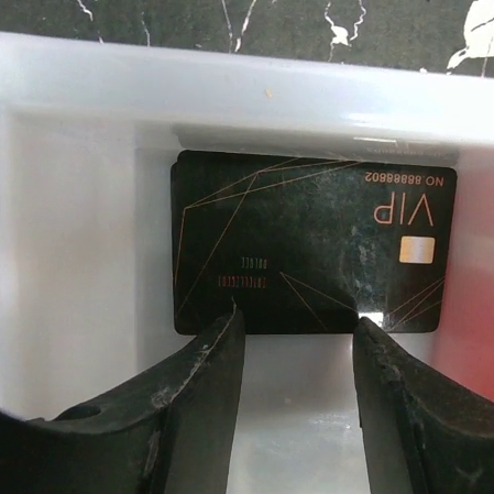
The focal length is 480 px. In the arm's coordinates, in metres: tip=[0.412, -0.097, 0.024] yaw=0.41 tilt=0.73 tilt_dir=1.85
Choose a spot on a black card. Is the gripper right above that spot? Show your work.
Black card: pixel (309, 237)
Going straight down, the gripper lands at: (294, 324)
Offset right in the picture ≈ 0.004 m
Offset up in the picture ≈ 0.028 m
Picture right, in the arm's axes = (cos(yaw), sin(yaw)) = (cos(0.41), sin(0.41)) = (0.917, 0.399)
Picture up, in the arm's axes = (-sin(yaw), cos(yaw)) = (-0.399, 0.917)
Move = offset right * picture right + offset up * picture up = 0.004 * (0.917, 0.399) + 0.028 * (-0.399, 0.917) = (-0.008, 0.027) m
New position = tip + move = (0.412, -0.097) + (-0.008, 0.027) = (0.404, -0.070) m
Distance to move = sqrt((-0.008)^2 + 0.027^2) = 0.028 m
Lined up (within 0.02 m)? 0.028 >= 0.02, so no
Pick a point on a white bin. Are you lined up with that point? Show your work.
White bin: pixel (63, 112)
Going straight down, the gripper lands at: (294, 324)
Offset right in the picture ≈ -0.048 m
Offset up in the picture ≈ 0.055 m
Picture right, in the arm's axes = (cos(yaw), sin(yaw)) = (cos(0.41), sin(0.41)) = (0.917, 0.399)
Picture up, in the arm's axes = (-sin(yaw), cos(yaw)) = (-0.399, 0.917)
Move = offset right * picture right + offset up * picture up = -0.048 * (0.917, 0.399) + 0.055 * (-0.399, 0.917) = (-0.066, 0.031) m
New position = tip + move = (0.412, -0.097) + (-0.066, 0.031) = (0.346, -0.066) m
Distance to move = sqrt((-0.066)^2 + 0.031^2) = 0.073 m
Lined up (within 0.02 m)? 0.073 >= 0.02, so no
